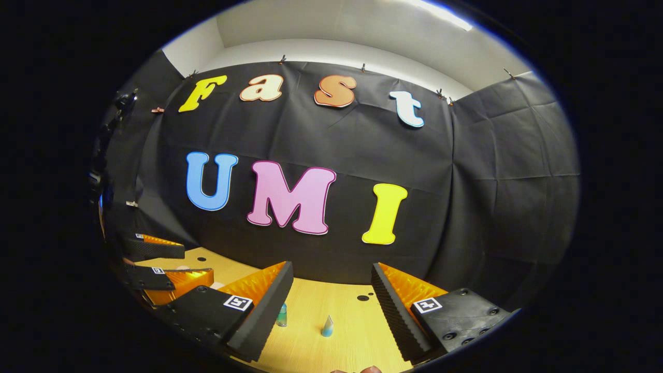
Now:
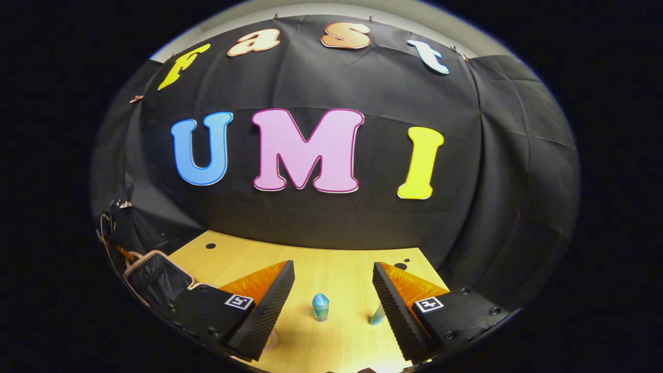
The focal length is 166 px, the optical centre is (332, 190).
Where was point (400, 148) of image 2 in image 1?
[365, 201]
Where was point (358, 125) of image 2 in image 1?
[330, 182]
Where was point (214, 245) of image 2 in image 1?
[205, 259]
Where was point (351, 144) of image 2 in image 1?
[324, 197]
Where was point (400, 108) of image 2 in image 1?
[369, 166]
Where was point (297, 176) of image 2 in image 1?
[280, 217]
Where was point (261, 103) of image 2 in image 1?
[260, 153]
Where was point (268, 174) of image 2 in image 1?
[259, 212]
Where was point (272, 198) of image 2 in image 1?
[259, 230]
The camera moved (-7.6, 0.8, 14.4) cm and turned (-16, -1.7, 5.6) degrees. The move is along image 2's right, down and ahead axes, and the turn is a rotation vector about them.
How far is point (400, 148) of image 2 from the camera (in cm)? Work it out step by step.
Same point in image 1: (365, 201)
Lens distortion: too large to triangulate
Estimated depth ≈ 50.9 cm
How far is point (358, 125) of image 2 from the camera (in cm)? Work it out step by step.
Same point in image 1: (330, 182)
Lens distortion: too large to triangulate
Estimated depth ≈ 48.1 cm
